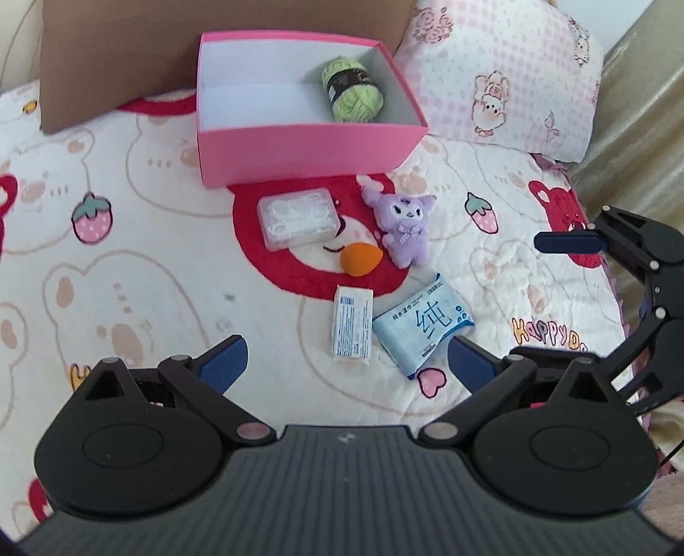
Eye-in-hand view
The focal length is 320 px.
Let me know the depth of the point at (251,366). A rough figure will do.
0.31 meters
How much further from the lens than the point at (165,277) is the point at (570,335)? A rough figure will do.
0.13 meters
I want to know how far the point at (447,225) is from the camera. A rough figure will do.
0.47 meters
Is it the point at (597,213) or the point at (383,93) that's closer to the camera?
The point at (383,93)
Measure the point at (597,213) to the point at (383,93), straight line. A rough figure will do.
0.88 meters
